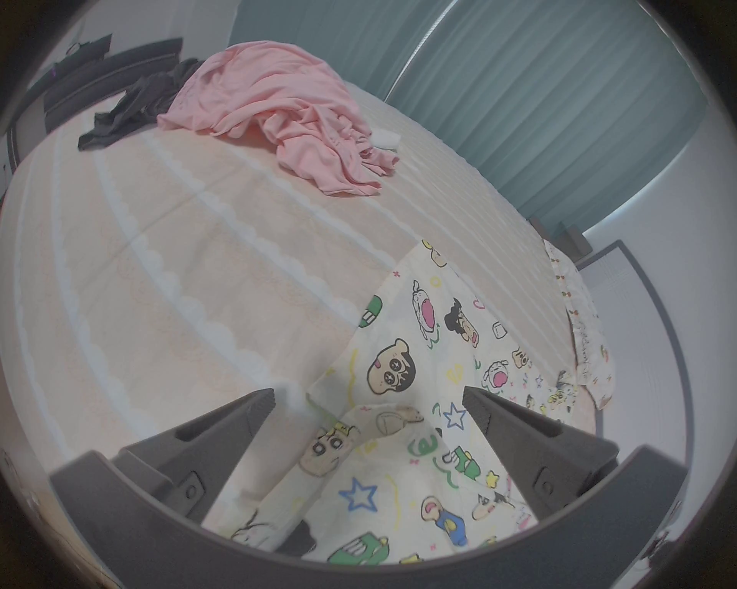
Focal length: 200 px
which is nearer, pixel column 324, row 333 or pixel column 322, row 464 pixel column 322, row 464
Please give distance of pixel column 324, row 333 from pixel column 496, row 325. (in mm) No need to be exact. 226mm
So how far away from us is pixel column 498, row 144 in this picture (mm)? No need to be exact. 896mm
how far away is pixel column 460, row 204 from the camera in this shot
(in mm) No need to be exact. 422mm
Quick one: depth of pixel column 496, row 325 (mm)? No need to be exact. 238mm
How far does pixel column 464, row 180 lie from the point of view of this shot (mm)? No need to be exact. 578mm
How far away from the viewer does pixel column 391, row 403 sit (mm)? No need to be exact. 139mm
